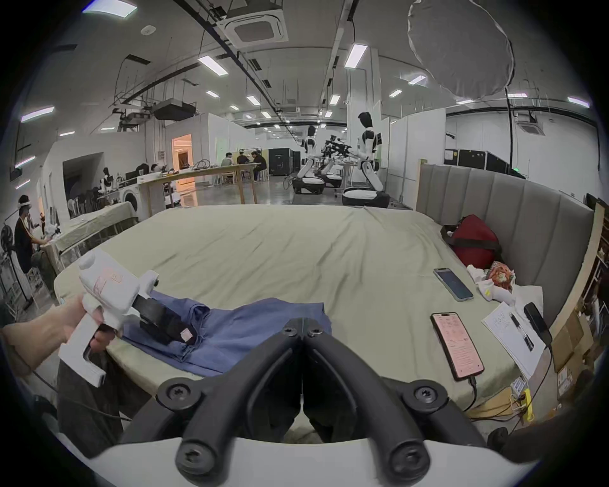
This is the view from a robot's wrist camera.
The spot at pixel [325, 167] is at a depth of 4.7m.
Out of the spot at pixel [338, 324] and the spot at pixel [350, 106], closest to the camera is the spot at pixel [338, 324].
The segment joining the spot at pixel [319, 195] and the spot at pixel [236, 348] has a length of 3.9m.
The depth of the spot at pixel [233, 266] is 0.5m.
The distance between the camera and the spot at pixel [236, 196] comes out to 4.1m.
When the spot at pixel [236, 348] and the spot at pixel [319, 195] are compared by distance to the camera, the closer is the spot at pixel [236, 348].
A straight line from the spot at pixel [338, 324] to the spot at pixel [236, 196] would be 4.4m long.
